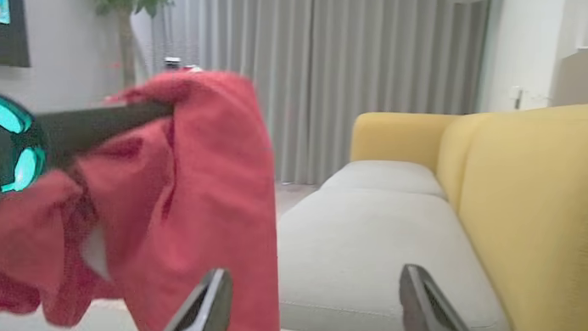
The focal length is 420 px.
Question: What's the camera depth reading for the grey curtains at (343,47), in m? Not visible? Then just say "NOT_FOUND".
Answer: 3.91

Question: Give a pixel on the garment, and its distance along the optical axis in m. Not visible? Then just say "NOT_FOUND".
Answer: (188,183), 0.23 m

